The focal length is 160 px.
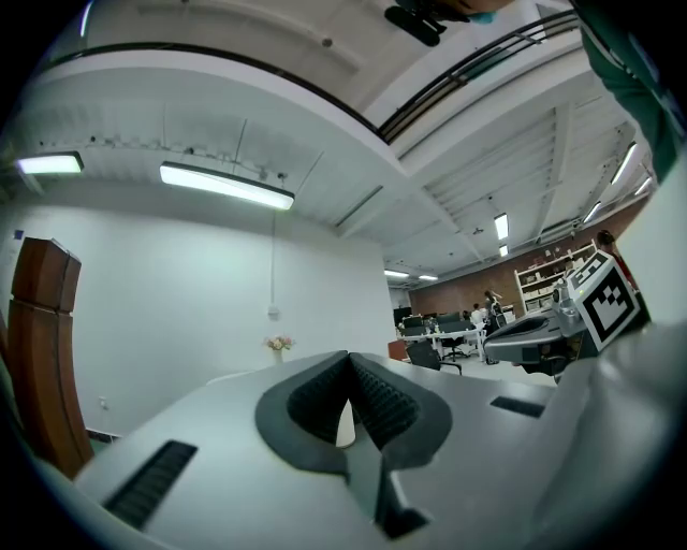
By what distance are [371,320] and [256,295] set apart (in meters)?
1.659

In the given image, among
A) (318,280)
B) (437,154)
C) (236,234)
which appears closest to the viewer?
(437,154)

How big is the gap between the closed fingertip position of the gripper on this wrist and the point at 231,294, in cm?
167.2

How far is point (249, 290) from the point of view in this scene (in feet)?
4.855

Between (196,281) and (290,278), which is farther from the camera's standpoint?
(290,278)

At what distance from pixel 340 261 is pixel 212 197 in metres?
1.864

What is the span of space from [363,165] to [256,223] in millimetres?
1343

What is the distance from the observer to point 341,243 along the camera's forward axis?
2500 mm

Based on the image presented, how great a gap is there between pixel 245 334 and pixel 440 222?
2.990 m

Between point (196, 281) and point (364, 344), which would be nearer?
point (196, 281)

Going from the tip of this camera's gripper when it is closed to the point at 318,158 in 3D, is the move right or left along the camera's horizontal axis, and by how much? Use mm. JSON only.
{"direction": "left", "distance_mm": 266}

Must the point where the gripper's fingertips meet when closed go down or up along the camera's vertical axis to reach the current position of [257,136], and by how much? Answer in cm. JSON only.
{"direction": "up", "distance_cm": 116.9}

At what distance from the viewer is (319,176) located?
5.000 ft

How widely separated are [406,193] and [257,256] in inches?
69.81

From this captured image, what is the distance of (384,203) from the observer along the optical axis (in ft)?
5.973

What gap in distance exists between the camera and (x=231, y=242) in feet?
4.882

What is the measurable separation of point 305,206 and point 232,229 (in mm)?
928

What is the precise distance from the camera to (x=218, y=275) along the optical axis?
1.324 m

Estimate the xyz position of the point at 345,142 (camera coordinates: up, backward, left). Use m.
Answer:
(1.104, -1.151, 0.008)

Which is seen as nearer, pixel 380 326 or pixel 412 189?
pixel 412 189

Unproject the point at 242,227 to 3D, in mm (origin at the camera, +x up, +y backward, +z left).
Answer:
(516, -1604, 1165)

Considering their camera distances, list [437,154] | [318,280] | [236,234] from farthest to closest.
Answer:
[318,280], [236,234], [437,154]

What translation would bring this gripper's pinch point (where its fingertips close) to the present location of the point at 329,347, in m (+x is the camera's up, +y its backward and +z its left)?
(-0.835, -1.717, 0.211)

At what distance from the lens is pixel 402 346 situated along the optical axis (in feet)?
8.067

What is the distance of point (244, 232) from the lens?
1.606 metres

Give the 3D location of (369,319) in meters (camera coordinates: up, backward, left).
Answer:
(-0.705, -2.386, -0.359)

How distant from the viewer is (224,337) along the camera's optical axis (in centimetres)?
120.5
